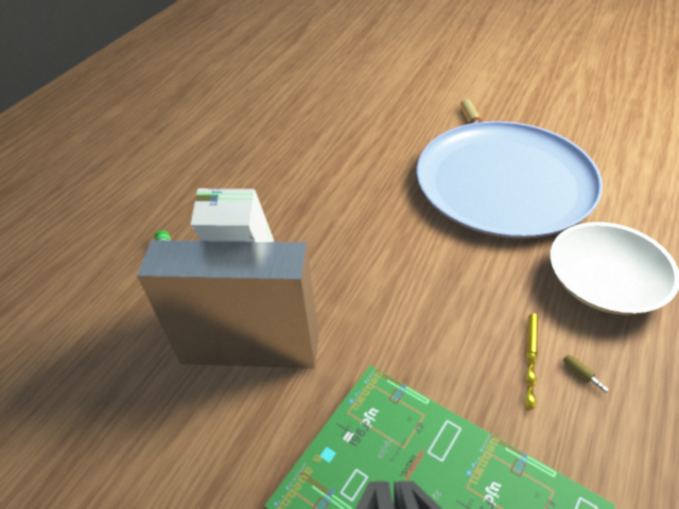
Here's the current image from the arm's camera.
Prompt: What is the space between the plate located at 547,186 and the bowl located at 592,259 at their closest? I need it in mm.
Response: 12 mm

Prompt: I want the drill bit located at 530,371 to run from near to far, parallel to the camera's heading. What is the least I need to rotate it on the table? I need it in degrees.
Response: 18°

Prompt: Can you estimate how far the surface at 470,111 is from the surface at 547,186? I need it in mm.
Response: 144 mm

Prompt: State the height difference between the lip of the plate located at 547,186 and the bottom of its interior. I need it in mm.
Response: 13 mm

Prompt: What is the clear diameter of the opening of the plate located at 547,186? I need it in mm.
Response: 181 mm

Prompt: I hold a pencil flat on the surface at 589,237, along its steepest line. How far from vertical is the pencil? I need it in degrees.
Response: 35°

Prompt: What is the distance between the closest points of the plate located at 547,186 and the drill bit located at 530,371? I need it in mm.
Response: 83 mm

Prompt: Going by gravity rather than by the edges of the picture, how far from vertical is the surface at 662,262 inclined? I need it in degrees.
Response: 29°

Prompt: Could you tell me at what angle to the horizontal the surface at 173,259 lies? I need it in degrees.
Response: 0°

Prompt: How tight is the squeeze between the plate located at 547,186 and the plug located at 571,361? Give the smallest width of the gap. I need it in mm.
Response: 123 mm

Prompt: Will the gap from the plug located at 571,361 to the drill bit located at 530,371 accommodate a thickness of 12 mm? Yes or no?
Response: yes

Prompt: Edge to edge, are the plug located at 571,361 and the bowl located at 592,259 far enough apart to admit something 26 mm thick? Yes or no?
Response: yes

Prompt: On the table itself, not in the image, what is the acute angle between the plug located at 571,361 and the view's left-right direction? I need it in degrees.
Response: 54°

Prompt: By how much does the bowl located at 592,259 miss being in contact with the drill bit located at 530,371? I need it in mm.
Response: 33 mm

